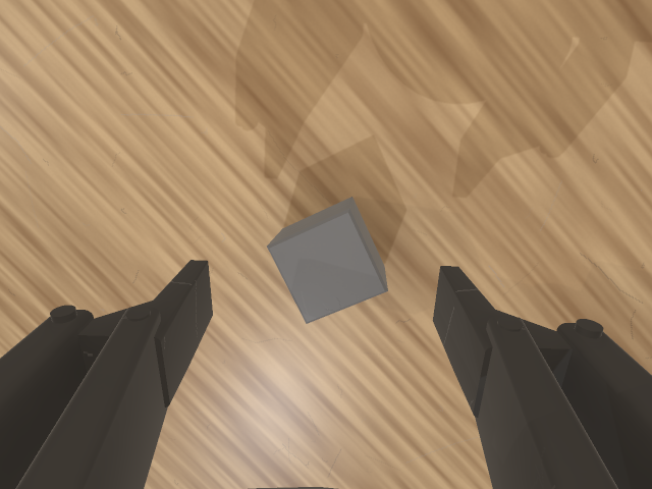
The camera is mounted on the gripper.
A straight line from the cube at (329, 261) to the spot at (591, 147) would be 9.5 centimetres long.
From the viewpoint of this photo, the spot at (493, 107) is 14.3 centimetres away.
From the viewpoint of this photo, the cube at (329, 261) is 13.1 centimetres away.
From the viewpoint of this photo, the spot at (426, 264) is 15.8 centimetres away.
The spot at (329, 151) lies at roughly 15.1 centimetres from the camera.
